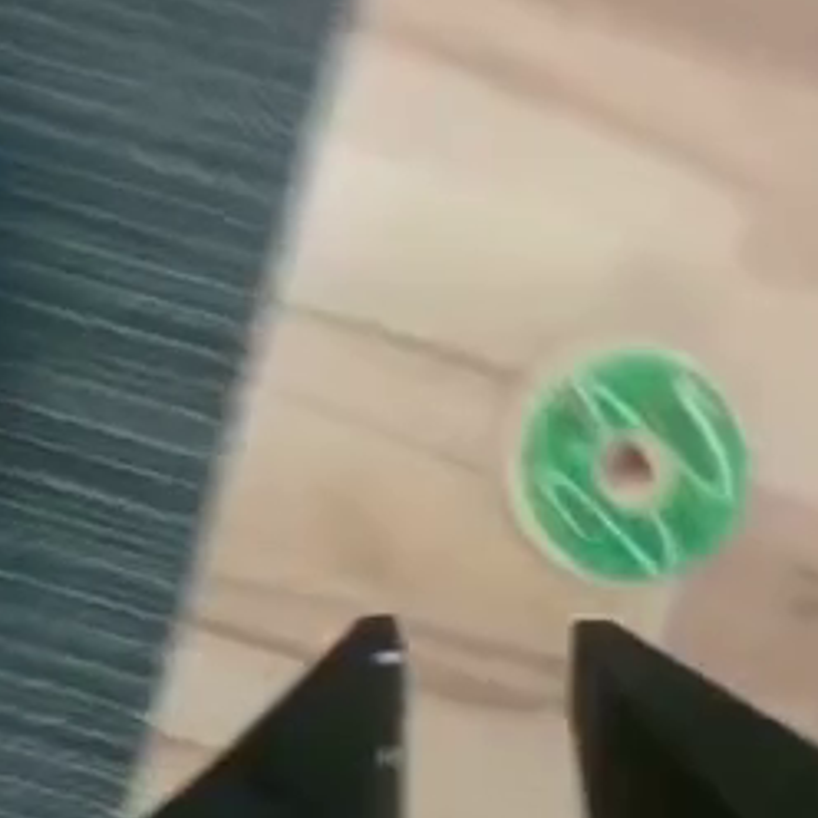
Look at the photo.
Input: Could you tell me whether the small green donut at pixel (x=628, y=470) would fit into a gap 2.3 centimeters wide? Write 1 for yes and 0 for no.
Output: 0
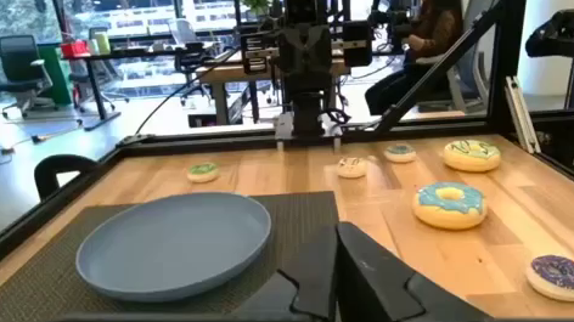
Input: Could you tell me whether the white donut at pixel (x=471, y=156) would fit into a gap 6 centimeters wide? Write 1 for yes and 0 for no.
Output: 0
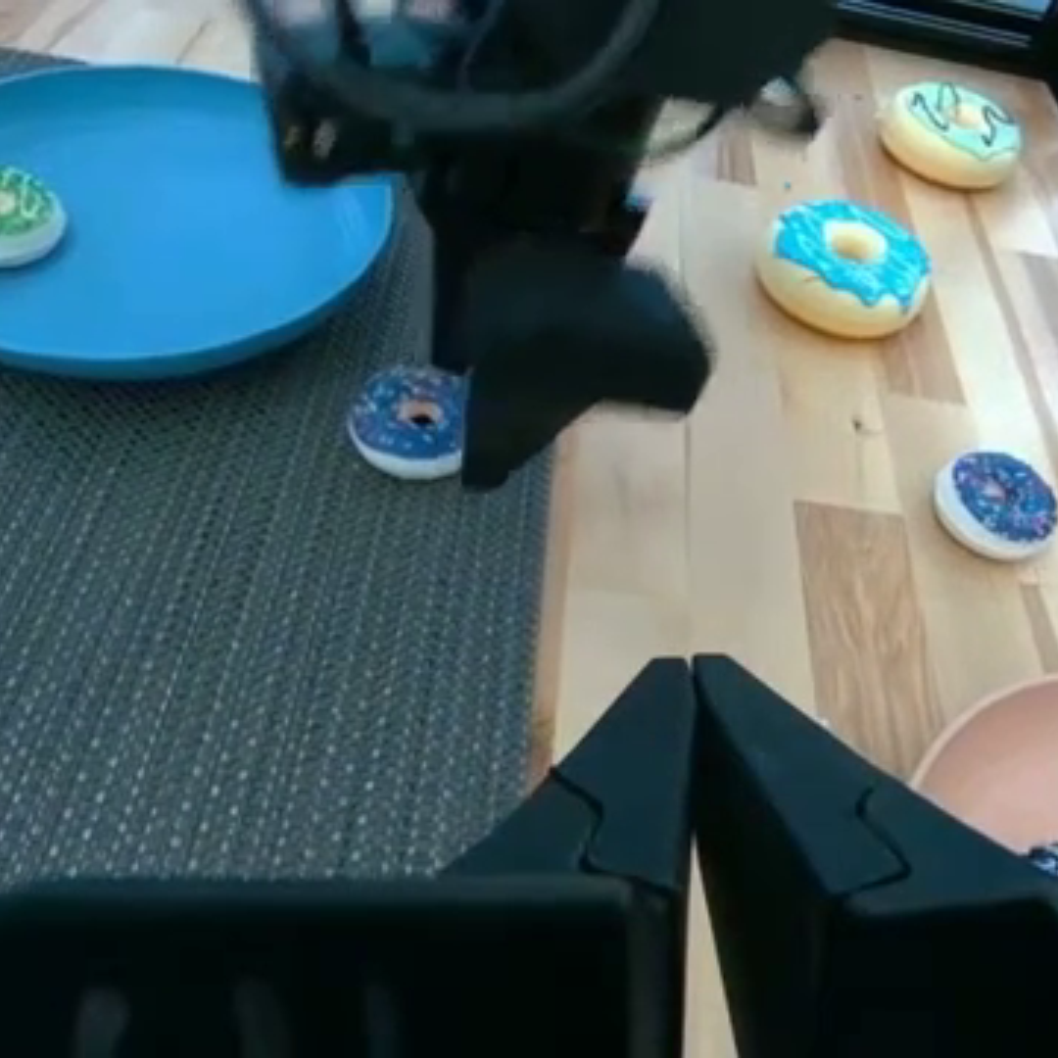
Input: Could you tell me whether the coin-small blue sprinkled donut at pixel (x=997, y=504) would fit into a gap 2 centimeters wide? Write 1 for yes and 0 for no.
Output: 0
